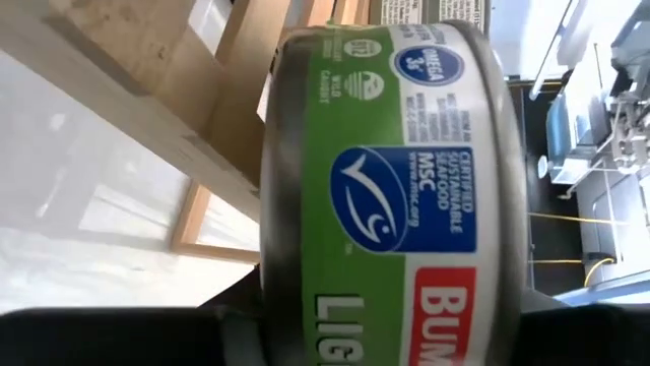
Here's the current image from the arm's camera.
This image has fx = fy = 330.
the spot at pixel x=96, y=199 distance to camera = 0.23 m.
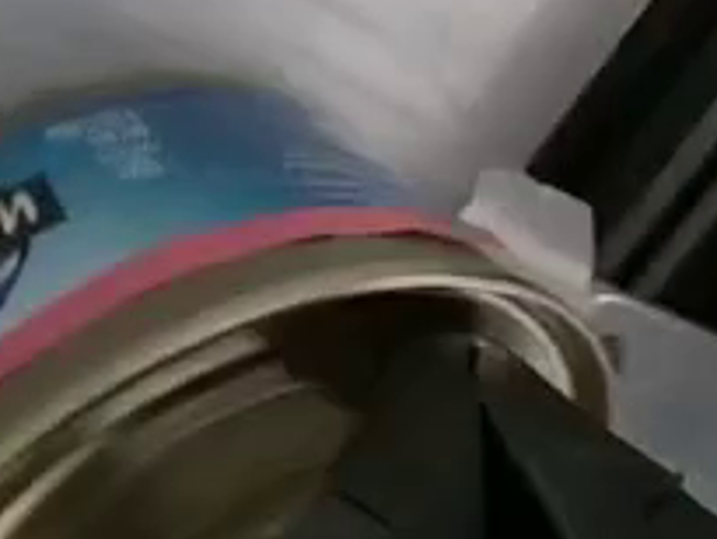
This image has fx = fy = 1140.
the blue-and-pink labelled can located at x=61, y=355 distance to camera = 0.09 m.
